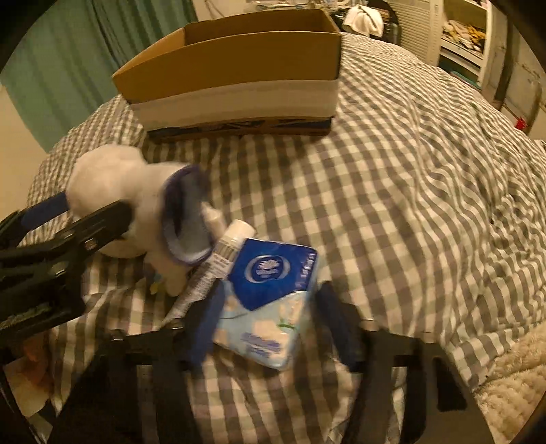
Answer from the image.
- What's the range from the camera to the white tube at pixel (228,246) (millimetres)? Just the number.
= 140
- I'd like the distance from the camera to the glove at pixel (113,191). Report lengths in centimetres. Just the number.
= 10
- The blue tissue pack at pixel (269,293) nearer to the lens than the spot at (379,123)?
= Yes
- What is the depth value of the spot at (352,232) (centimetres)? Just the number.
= 14
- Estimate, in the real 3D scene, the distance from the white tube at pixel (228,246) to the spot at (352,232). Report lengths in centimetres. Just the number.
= 9
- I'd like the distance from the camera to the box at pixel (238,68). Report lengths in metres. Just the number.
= 0.13
